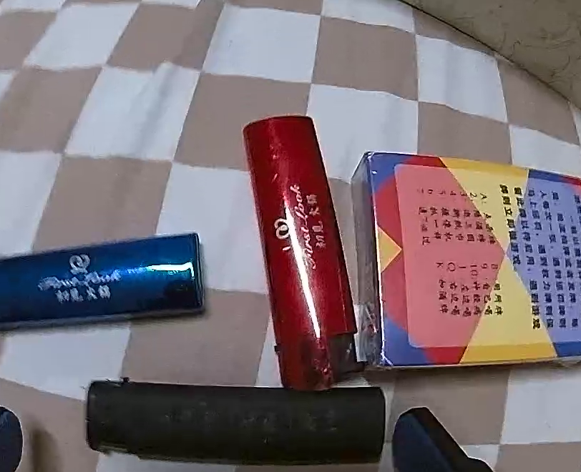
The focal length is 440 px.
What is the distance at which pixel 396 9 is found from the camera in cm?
17.0

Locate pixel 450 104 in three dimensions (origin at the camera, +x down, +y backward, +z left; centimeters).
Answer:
(-5.0, -15.4, -6.1)

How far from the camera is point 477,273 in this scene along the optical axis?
113 mm

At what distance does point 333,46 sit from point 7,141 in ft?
0.41

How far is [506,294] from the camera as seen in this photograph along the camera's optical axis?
11.2cm

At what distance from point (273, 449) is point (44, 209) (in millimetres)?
102

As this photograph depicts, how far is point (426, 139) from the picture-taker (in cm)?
14.7

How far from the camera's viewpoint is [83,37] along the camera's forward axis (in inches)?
5.97

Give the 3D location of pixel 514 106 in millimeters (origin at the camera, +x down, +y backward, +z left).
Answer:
(-54, -159, -93)

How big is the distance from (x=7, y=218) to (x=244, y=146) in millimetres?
82

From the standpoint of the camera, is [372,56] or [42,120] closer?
[42,120]

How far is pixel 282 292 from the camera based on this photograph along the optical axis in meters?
0.12

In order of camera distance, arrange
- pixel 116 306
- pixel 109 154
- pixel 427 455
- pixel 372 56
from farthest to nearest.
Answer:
1. pixel 372 56
2. pixel 109 154
3. pixel 116 306
4. pixel 427 455

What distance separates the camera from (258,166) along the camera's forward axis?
130 mm

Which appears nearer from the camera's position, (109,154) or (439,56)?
(109,154)

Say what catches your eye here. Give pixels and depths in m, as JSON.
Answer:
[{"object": "red lighter", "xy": [303, 251], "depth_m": 0.120}, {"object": "black lighter", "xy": [236, 431], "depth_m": 0.103}, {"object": "colourful card box", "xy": [489, 265], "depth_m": 0.114}]

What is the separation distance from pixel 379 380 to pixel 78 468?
0.296 feet

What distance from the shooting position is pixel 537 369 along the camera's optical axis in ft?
0.40
